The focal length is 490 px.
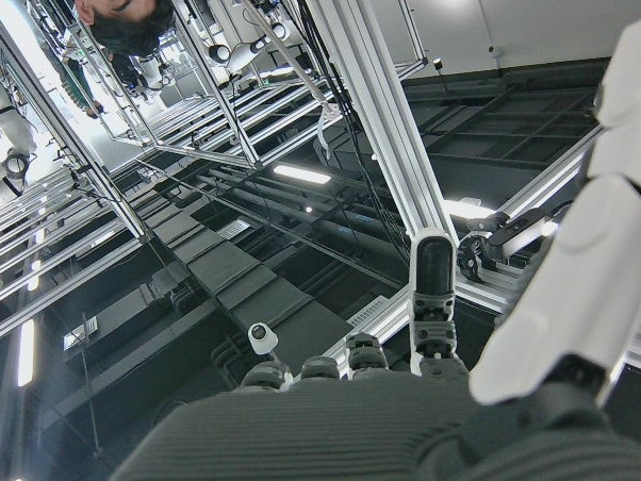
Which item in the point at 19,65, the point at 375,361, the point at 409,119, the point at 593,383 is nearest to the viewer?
the point at 593,383

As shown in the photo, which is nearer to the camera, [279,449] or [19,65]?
[279,449]

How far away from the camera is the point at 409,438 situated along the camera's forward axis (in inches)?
4.12

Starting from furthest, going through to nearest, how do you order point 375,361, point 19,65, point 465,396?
point 19,65, point 375,361, point 465,396

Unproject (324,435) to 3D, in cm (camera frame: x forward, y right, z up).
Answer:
(10.6, 0.1, -4.2)

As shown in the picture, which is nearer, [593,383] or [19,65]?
[593,383]

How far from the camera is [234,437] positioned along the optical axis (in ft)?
0.346

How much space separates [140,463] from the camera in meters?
0.103

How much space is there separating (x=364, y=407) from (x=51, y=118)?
2.171m

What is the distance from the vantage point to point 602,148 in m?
0.112

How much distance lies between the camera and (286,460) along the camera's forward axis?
0.330 feet

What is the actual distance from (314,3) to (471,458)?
57.8 cm

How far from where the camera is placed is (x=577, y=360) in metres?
0.098

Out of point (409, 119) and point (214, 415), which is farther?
point (409, 119)

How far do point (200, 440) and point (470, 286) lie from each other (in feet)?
1.988

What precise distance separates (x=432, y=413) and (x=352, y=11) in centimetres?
56.3

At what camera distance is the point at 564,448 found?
0.287ft

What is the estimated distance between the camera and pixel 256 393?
121 millimetres

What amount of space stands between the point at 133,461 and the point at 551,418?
8.5cm

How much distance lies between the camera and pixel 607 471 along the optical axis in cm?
8.3

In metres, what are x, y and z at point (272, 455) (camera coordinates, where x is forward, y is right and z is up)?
(0.101, -0.010, -0.044)

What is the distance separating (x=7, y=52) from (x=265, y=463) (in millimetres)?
2186

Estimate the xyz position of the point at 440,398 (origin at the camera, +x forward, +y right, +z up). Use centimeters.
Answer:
(11.5, 2.8, -3.7)
